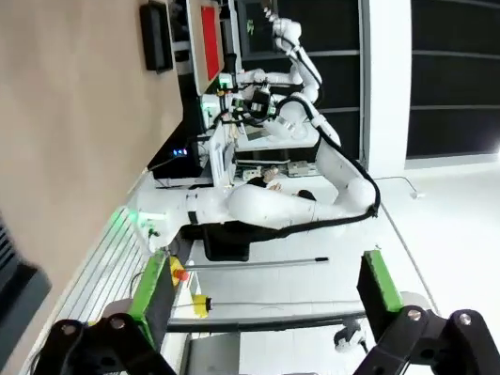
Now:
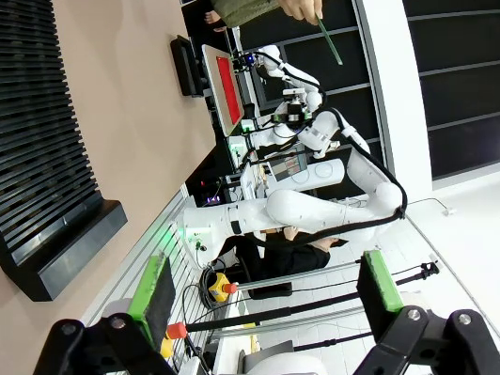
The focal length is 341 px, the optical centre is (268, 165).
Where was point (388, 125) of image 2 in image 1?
[371, 96]
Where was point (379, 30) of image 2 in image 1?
[379, 0]
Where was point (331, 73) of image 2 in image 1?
[320, 34]
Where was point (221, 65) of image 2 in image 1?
[205, 16]
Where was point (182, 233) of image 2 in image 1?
[135, 217]
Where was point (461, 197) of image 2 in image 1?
[432, 182]
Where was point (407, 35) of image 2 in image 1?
[407, 10]
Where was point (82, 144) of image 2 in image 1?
out of view
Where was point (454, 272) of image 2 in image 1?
[413, 258]
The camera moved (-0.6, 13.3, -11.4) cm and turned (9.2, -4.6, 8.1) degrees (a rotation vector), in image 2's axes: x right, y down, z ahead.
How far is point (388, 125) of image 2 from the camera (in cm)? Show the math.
Same point in image 1: (371, 96)
Lens distortion: too large to triangulate
Depth ≈ 481.7 cm
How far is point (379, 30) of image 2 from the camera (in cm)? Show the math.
Same point in image 1: (379, 0)
Lens distortion: too large to triangulate
Depth ≈ 438.5 cm
